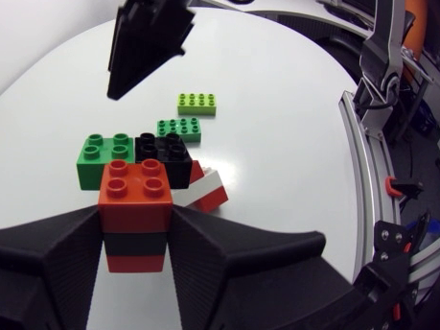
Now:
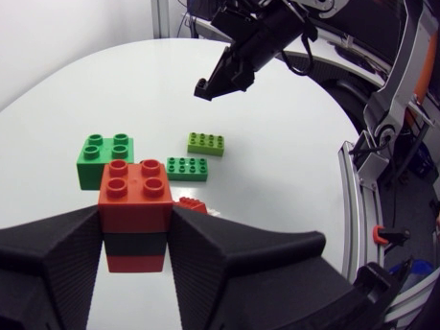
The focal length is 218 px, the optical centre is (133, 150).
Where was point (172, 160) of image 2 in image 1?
[161, 123]
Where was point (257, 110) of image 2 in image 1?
[247, 68]
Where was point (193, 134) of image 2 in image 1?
[182, 95]
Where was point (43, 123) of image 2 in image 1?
[33, 107]
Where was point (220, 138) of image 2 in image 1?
[210, 96]
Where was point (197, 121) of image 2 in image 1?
[186, 83]
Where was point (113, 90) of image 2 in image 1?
[99, 65]
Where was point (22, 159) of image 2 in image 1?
[14, 145]
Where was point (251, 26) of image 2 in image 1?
out of view
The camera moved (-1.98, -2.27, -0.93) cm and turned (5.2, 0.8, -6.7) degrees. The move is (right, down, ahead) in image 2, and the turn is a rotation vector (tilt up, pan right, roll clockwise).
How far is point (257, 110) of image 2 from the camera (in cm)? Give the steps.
In image 1: (247, 68)
Lens distortion: too large to triangulate
Depth ≈ 43.4 cm
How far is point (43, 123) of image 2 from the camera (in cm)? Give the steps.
In image 1: (33, 107)
Lens distortion: too large to triangulate
Depth ≈ 48.9 cm
